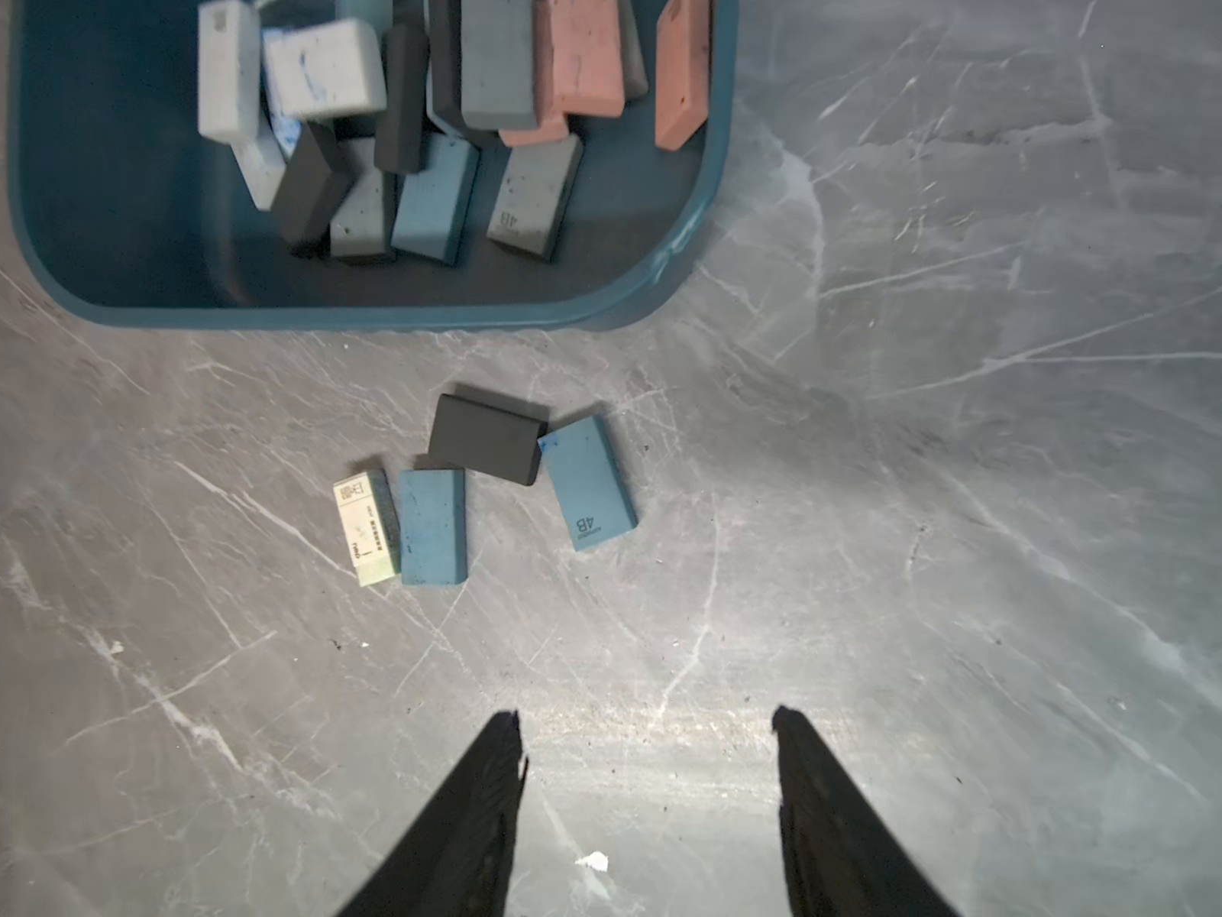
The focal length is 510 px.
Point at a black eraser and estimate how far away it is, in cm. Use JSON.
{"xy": [483, 440], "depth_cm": 20.5}
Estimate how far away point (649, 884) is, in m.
0.20
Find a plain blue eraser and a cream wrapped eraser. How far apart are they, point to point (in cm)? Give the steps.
Plain blue eraser: pixel (432, 528), depth ≈ 20.8 cm
Cream wrapped eraser: pixel (365, 528), depth ≈ 21.2 cm
Gap in the image plane ≈ 2.9 cm
Depth gap = 21.2 − 20.8 = 0.4 cm
Straight-line distance = √(gap in the image plane² + depth gap²) = √(2.9² + 0.4²) = 2.9 cm
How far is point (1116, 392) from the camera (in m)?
0.17
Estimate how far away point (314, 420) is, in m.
0.23
